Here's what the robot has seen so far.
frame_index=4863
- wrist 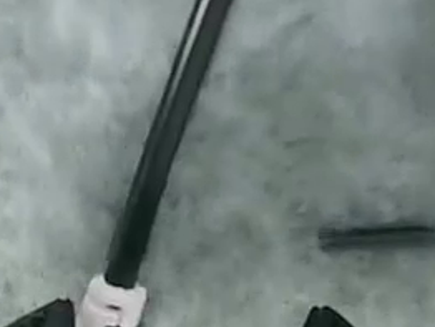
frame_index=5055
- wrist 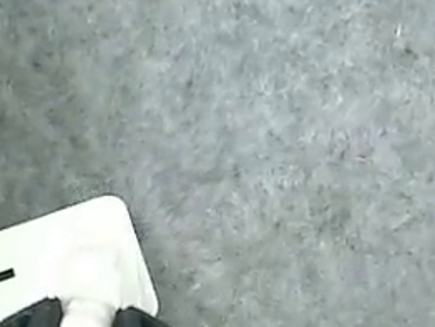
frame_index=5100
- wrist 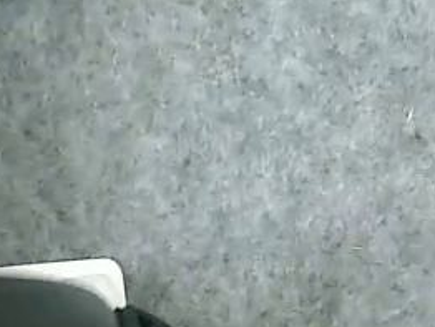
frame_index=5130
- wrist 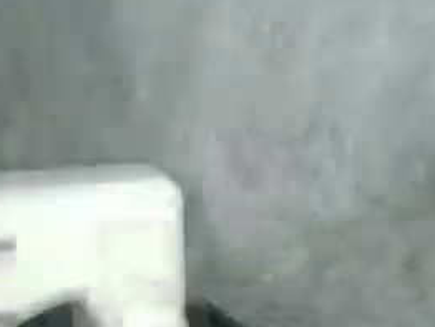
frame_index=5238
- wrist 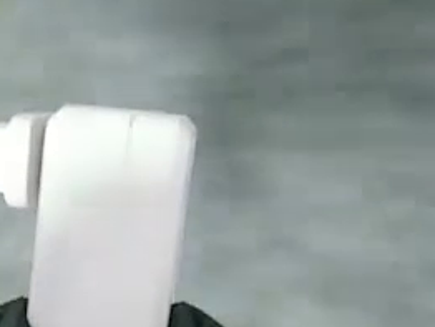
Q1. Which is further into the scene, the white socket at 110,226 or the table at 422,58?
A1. the table

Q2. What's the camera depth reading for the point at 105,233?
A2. 11.7 cm

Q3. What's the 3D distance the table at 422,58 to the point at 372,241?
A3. 4.4 cm

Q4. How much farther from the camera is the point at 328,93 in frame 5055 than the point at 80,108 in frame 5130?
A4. 6.3 cm

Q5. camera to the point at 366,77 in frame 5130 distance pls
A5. 15.8 cm

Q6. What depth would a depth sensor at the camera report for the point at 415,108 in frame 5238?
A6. 18.3 cm

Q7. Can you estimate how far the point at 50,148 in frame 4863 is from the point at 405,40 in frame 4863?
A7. 5.7 cm

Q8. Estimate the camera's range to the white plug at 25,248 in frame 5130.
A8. 12.2 cm

